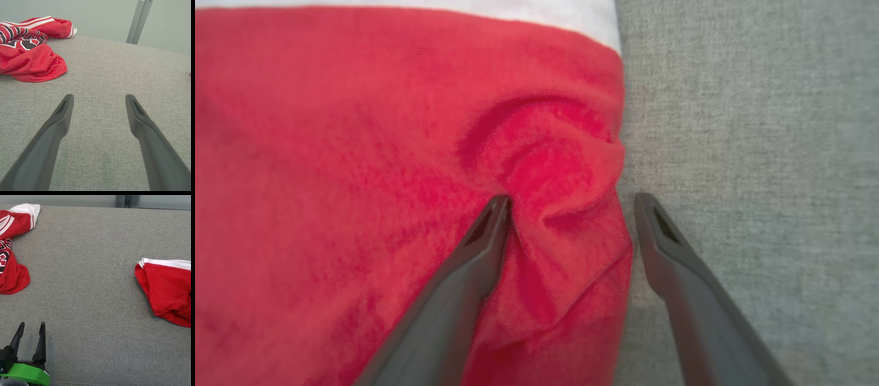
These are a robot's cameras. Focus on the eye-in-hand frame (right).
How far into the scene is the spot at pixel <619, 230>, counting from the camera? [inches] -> 3.5 inches.
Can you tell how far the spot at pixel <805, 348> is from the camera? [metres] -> 0.079 metres.
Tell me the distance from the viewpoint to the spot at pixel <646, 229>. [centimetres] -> 8.4 centimetres.
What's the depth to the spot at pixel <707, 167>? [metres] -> 0.088 metres.
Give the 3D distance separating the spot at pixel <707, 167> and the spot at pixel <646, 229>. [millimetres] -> 27 millimetres.
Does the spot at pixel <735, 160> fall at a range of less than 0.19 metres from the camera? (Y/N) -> Y.
